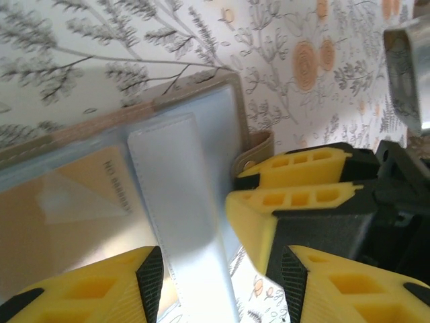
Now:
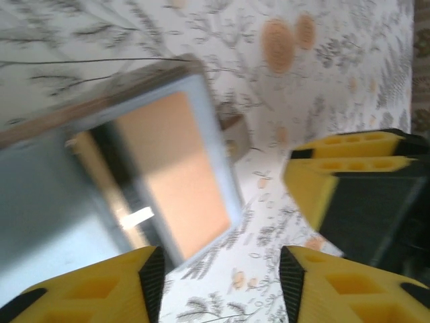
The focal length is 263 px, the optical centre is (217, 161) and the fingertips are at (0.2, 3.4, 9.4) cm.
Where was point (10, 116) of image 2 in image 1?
[88, 106]
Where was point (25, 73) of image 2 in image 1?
[104, 66]
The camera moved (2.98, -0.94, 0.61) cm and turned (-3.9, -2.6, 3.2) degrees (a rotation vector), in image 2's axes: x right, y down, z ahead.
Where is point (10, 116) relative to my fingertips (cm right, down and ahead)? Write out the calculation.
Match in image 1: (88, 106)
Lens distortion: small
Corrected for the turn = (88, 106) rotated by (3.9, 2.6, -3.2) degrees = (97, 95)
Parallax in x = 97 - 10 = 87 px
Pixels from centre = 97 - 217 = -120 px
Depth = (focal length * move right - pixels from centre * move ahead) / parallax = (263 * 2.98 - (-120) * 0.61) / 87 = (783.74 - (-73.2)) / 87 = 856.94 / 87 = 9.8 cm
Right of the camera = (x - centre x) * depth / focal length = (10 - 217) * 9.8 / 263 = -7.7 cm
Down from the camera = (y - centre y) * depth / focal length = (116 - 161) * 9.8 / 263 = -1.7 cm
Offset = (right, down, depth) - fingertips = (-7.7, -1.7, 9.8) - (0.2, 3.4, 9.4) = (-7.9, -5.1, 0.4) cm
Between the fingers? no
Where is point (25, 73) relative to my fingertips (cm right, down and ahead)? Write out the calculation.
Match in image 1: (104, 66)
Lens distortion: small
Corrected for the turn = (104, 66) rotated by (3.9, 2.6, -3.2) degrees = (109, 54)
Parallax in x = 109 - 25 = 84 px
Pixels from centre = 109 - 217 = -108 px
Depth = (focal length * move right - pixels from centre * move ahead) / parallax = (263 * 2.98 - (-108) * 0.61) / 84 = (783.74 - (-65.88)) / 84 = 849.62 / 84 = 10.1 cm
Right of the camera: about -7.5 cm
Down from the camera: about -3.5 cm
Offset = (right, down, depth) - fingertips = (-7.5, -3.5, 10.1) - (0.2, 3.4, 9.4) = (-7.7, -6.9, 0.7) cm
Between the fingers? no
